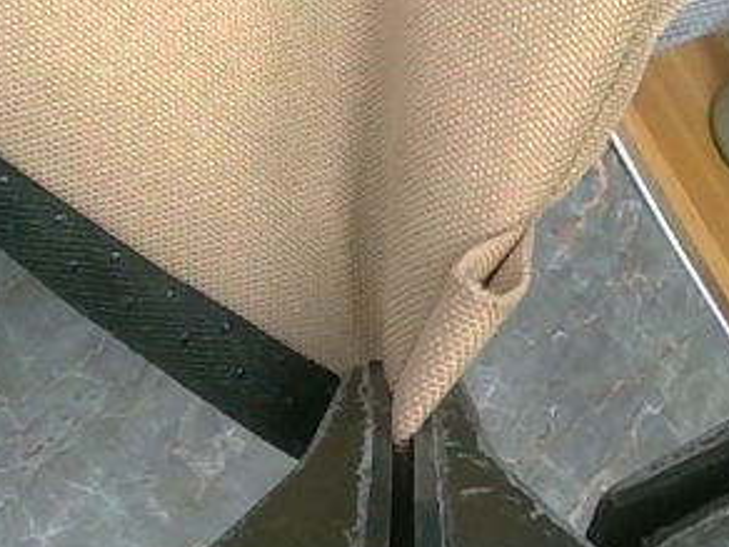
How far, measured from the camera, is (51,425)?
0.38 m

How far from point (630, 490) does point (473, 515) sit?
0.02m

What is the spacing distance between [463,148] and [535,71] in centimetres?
1.3

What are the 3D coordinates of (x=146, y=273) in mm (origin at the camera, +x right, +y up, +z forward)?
(-32, 0, 159)

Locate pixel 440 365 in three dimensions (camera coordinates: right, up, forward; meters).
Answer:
(0.009, -0.011, 0.125)

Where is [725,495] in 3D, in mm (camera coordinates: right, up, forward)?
(35, -21, 102)

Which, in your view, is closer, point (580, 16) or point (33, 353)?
point (580, 16)

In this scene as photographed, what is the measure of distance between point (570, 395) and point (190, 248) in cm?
39.7

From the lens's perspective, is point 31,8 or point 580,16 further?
point 31,8

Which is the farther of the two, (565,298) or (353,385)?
(565,298)

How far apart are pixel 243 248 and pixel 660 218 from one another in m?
0.52

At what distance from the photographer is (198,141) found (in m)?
0.15

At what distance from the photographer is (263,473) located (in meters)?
0.41

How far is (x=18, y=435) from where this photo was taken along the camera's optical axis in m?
0.37

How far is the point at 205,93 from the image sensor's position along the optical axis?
154mm

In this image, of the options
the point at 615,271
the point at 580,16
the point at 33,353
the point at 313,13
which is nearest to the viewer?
the point at 580,16

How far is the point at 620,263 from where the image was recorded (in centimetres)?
59.5

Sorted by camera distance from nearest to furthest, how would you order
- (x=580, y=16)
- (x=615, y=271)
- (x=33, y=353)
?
(x=580, y=16) → (x=33, y=353) → (x=615, y=271)

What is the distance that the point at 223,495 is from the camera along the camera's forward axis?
0.40m

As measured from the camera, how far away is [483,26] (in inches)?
5.07

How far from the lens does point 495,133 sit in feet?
0.42

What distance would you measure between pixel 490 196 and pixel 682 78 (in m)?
0.61
